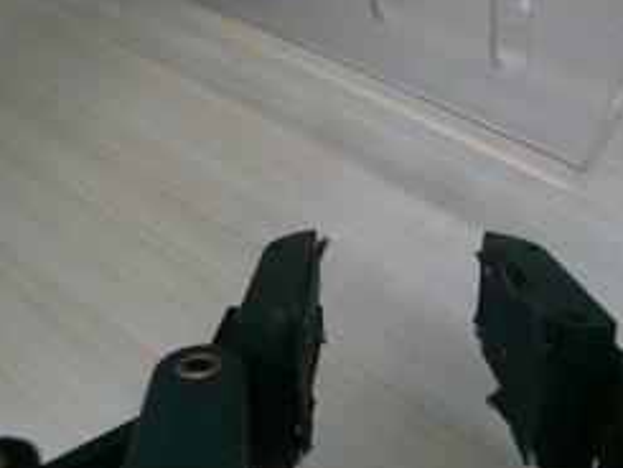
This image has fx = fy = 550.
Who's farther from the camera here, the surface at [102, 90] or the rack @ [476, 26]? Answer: the surface at [102, 90]
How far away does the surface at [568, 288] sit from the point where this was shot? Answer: 7.8 cm
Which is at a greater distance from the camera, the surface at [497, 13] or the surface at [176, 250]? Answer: the surface at [176, 250]
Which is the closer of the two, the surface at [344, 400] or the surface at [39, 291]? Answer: the surface at [344, 400]
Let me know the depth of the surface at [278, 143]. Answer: 18.7 cm
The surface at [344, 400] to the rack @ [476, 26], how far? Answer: 10.3 cm
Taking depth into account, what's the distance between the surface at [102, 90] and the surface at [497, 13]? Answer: 14.9 cm
